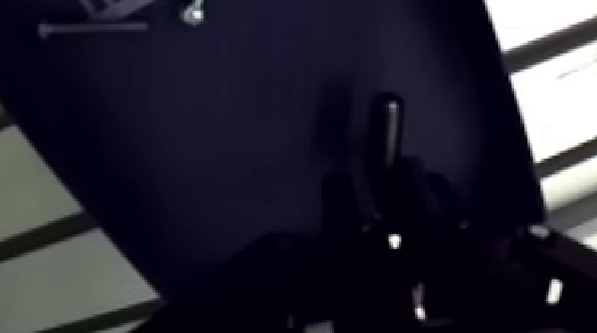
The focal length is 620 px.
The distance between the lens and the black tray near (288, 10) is 0.17 metres.
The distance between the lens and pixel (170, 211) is 0.20 metres.
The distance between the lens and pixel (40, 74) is 0.17 metres.
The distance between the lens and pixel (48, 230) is 0.22 metres.
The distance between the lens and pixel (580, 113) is 0.21 metres.
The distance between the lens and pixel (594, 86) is 0.20 metres.
